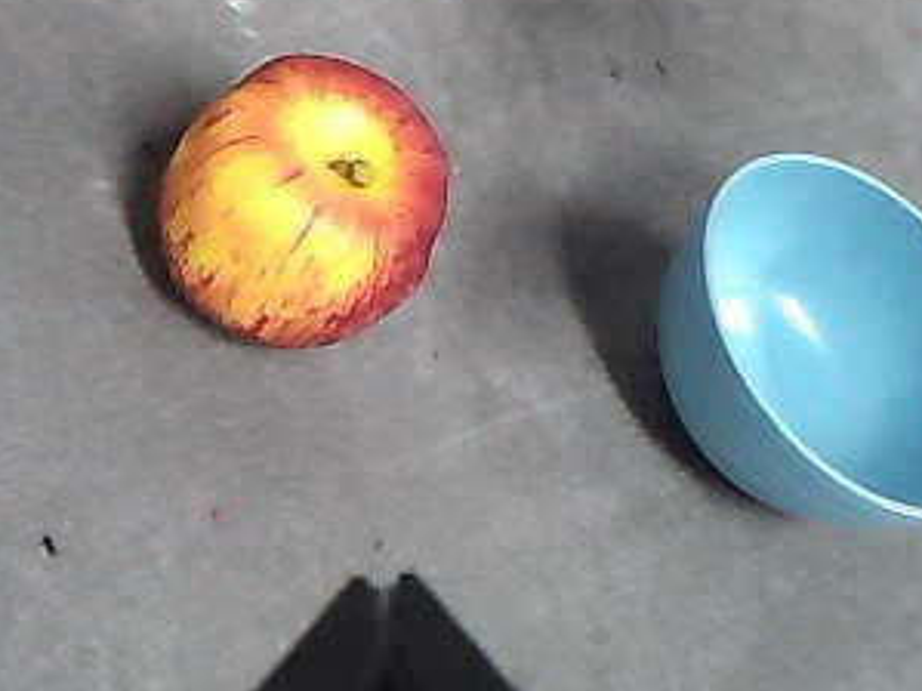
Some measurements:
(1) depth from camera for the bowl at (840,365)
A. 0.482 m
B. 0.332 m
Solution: A. 0.482 m
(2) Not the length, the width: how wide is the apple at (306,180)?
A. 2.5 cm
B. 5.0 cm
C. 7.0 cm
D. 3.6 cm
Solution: C. 7.0 cm
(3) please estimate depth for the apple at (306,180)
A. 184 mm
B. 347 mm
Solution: B. 347 mm
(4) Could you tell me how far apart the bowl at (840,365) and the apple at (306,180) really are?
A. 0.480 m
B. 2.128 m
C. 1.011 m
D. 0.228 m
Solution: D. 0.228 m
